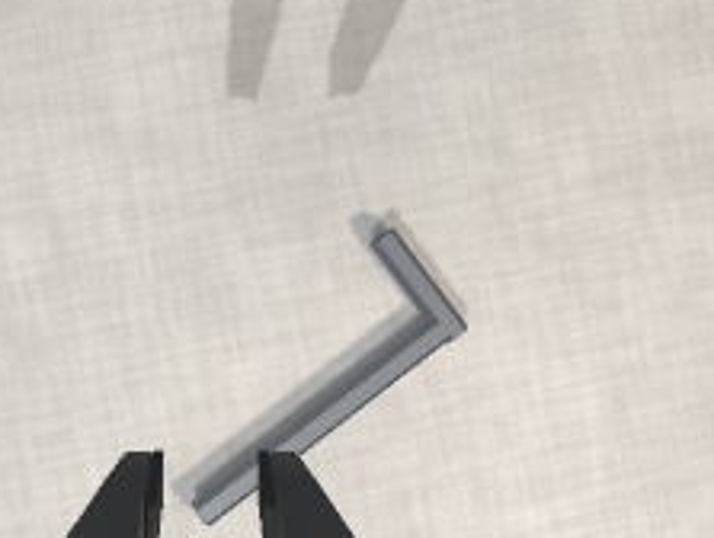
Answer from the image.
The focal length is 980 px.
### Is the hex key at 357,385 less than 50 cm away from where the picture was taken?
Yes

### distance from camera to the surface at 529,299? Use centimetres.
About 23.4 cm.

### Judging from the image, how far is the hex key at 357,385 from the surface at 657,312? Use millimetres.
It comes to 73 mm.

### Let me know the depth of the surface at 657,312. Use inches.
I'd estimate 9.5 in.

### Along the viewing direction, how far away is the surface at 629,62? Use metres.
0.237 m, roughly.

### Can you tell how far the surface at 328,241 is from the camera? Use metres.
I'd say 0.225 m.

